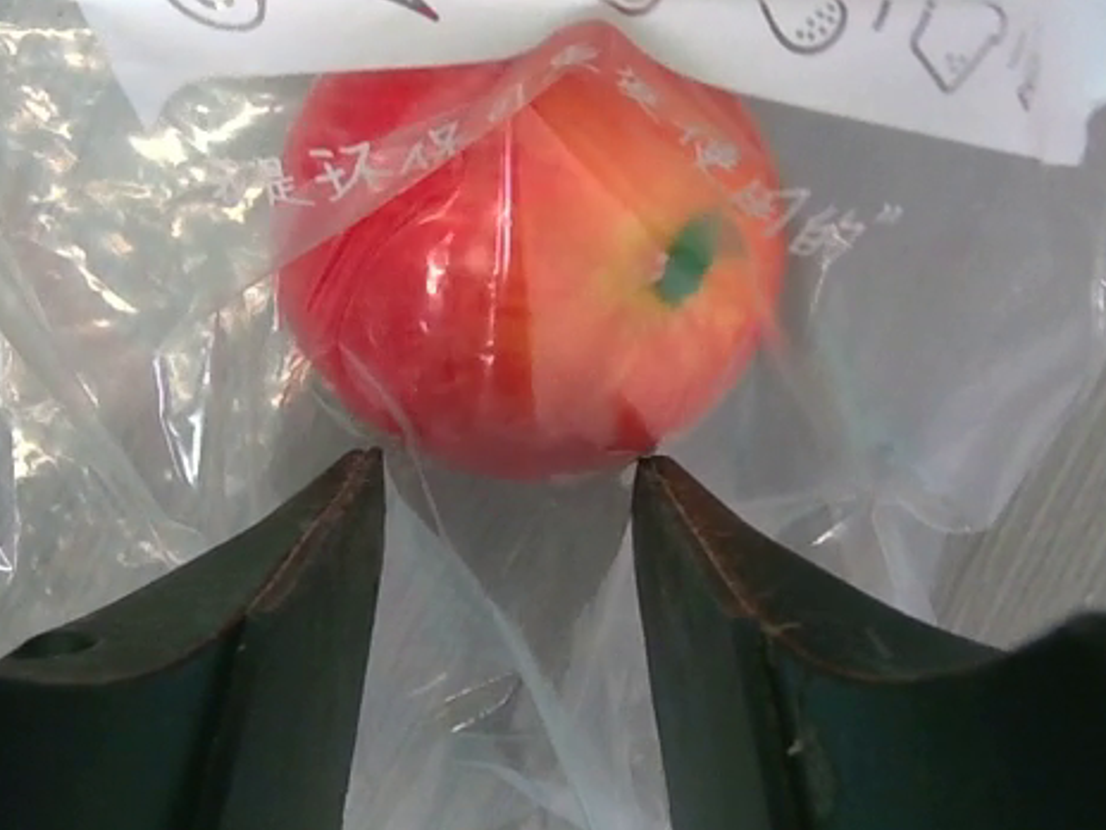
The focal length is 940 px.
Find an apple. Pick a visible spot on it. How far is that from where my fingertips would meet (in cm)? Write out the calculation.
Where the fingertips would meet: pixel (505, 473), depth ≈ 14.9 cm
Apple: pixel (544, 304), depth ≈ 11.5 cm
Forward = object depth − fingertip depth = 11.5 − 14.9 = -3.4 cm
Right of the fingertips ≈ 0.5 cm
Down from the fingertips ≈ -2.5 cm
Distance = √(forward² + right² + down²) = √((-3.4)² + 0.5² + (-2.5)²) = 4.2 cm
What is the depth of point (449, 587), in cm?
19.9
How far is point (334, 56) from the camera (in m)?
0.088
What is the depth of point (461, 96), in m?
0.103
